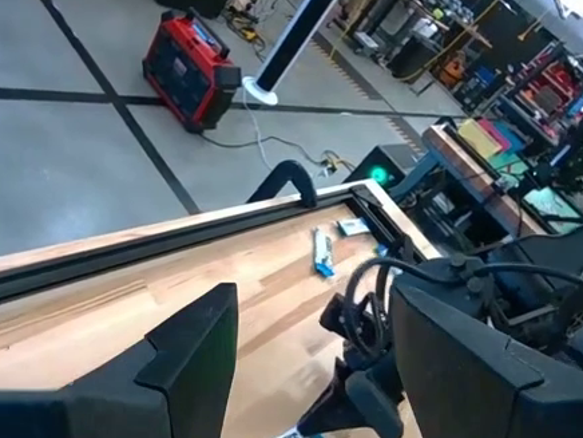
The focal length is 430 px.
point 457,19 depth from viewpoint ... 5.23 m
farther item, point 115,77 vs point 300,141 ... Point 300,141
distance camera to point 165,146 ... 2.11 m
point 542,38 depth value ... 4.91 m
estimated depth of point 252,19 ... 4.02 m
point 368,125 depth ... 4.22 m
